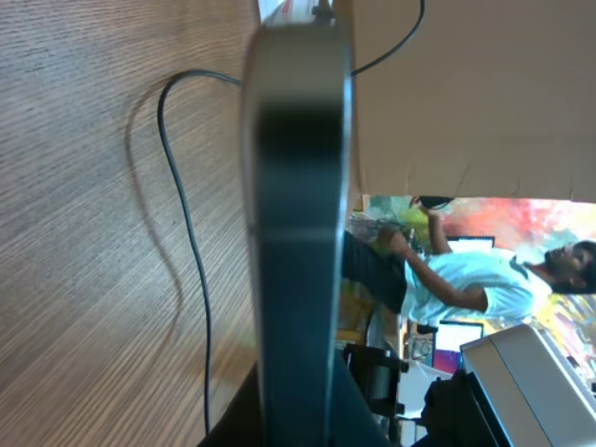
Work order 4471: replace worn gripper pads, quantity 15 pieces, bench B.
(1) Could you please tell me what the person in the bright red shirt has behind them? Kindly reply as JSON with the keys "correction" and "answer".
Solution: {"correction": "The person's shirt is pale blue or white, not bright red.", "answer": "A multicoloured, painted-looking wall is behind them."}
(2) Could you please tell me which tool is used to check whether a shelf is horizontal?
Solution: A spirit level.
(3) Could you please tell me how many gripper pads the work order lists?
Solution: The work order lists 15 pieces.
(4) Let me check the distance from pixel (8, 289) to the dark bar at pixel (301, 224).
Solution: 212 mm
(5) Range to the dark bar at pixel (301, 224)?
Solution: 46 mm
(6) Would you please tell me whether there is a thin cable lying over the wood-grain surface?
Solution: Yes, a thin dark cable curves over the wood-grain surface.
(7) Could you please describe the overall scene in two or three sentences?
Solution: A long, dark, glossy object stands blurred in front of the camera, with a wood-grain surface and a thin cable to its left. On the right, the room appears turned sideways, with a person, some screens and a colourful painted-looking wall. A large plain brown surface fills the upper right.
